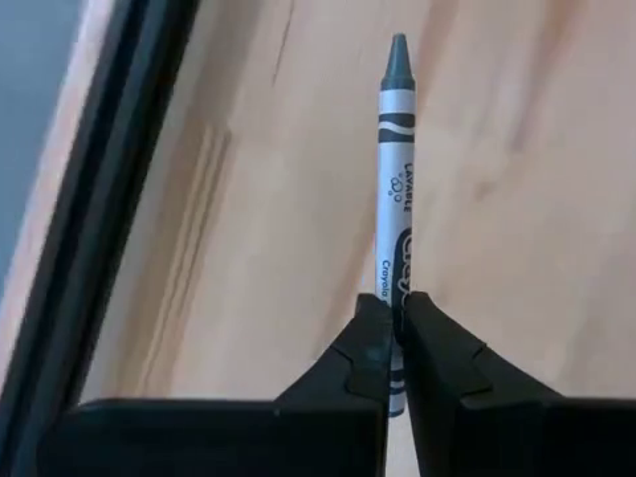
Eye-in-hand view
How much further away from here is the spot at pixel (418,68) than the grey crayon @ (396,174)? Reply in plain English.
Roughly 6.1 centimeters.

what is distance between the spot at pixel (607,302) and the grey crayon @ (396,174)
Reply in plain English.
About 11.5 centimeters, straight-line.

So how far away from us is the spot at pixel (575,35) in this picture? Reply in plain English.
Estimated at 14.7 centimeters.

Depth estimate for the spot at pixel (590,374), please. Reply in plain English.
Somewhere near 15.5 centimeters.

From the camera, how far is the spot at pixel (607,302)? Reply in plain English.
It's roughly 15.2 centimeters from the lens.

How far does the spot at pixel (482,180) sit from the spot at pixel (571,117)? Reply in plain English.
My estimate is 4.0 centimeters.

